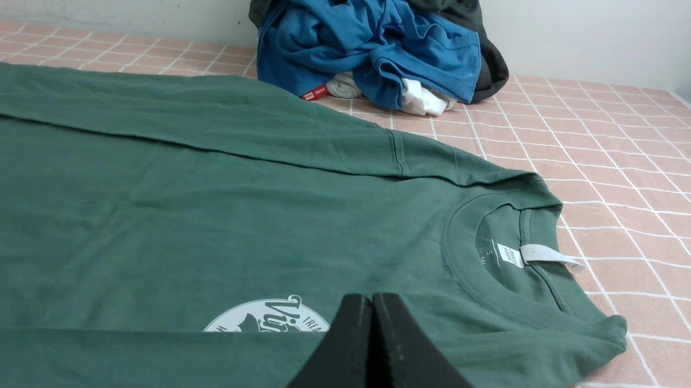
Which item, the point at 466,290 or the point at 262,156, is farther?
the point at 262,156

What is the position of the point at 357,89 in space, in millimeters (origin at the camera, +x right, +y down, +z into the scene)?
(2, -142, 609)

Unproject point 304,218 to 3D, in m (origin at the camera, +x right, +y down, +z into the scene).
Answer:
(-0.042, 0.013, 0.397)

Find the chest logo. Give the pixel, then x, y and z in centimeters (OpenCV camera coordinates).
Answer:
(265, 319), at (-5.7, 7.3, 30.7)

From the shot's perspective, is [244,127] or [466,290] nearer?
[466,290]

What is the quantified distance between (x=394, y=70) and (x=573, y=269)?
303 millimetres

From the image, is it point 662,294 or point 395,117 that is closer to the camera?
point 662,294

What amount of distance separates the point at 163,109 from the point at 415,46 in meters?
0.29

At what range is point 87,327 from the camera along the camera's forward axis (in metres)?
0.29

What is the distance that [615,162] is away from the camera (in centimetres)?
54.2

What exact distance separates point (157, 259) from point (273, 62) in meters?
0.33

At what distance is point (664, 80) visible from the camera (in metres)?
0.75

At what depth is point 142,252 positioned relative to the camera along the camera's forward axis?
13.45 inches

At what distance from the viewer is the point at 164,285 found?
0.32 m

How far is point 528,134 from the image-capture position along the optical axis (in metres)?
0.58

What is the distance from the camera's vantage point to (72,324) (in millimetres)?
287

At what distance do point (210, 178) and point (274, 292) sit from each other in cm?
14.8

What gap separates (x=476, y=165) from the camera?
1.543ft
